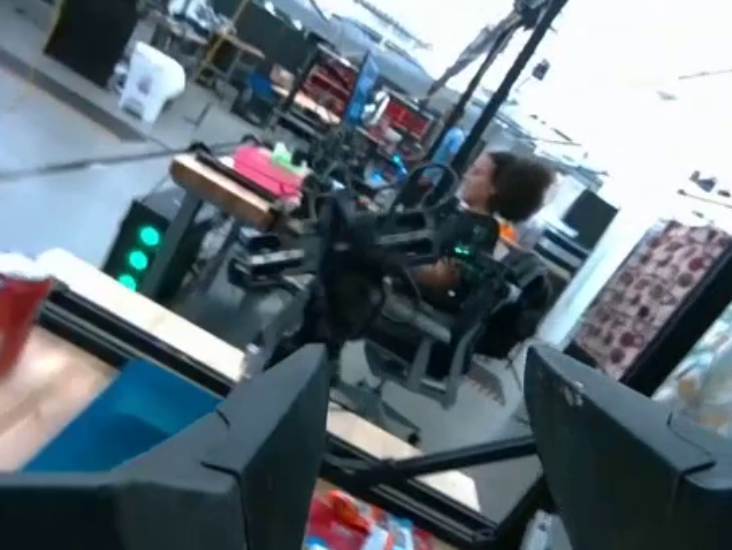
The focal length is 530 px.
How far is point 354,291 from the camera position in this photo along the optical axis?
52.4 centimetres

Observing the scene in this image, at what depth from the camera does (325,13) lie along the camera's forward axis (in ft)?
15.596

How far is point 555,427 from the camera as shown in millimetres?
89

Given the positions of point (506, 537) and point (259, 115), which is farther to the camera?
point (259, 115)

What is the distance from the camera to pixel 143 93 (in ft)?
15.845

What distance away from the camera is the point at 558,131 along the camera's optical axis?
4524 mm

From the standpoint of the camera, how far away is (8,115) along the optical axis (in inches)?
136.81

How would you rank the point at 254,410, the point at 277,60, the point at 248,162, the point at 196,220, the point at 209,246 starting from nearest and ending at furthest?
the point at 254,410, the point at 196,220, the point at 248,162, the point at 209,246, the point at 277,60

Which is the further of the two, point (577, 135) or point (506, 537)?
point (577, 135)

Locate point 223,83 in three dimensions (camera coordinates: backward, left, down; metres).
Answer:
(-5.058, 1.355, -1.827)

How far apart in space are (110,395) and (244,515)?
1.828 ft

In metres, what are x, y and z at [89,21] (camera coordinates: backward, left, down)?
(-4.738, 2.459, -2.252)

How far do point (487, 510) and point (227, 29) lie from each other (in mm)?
5124

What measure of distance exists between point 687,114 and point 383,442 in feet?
15.075

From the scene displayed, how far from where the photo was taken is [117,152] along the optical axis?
3994mm

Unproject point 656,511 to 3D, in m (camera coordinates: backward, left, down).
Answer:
(-0.062, -0.035, 0.029)

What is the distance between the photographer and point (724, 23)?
3180 mm

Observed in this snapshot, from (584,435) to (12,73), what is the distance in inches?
206.87

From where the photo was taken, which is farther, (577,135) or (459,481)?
(577,135)

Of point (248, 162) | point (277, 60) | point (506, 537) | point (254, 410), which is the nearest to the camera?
point (254, 410)

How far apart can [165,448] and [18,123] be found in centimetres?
419.7

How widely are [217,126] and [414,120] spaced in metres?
2.003

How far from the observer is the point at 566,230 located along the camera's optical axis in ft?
13.587
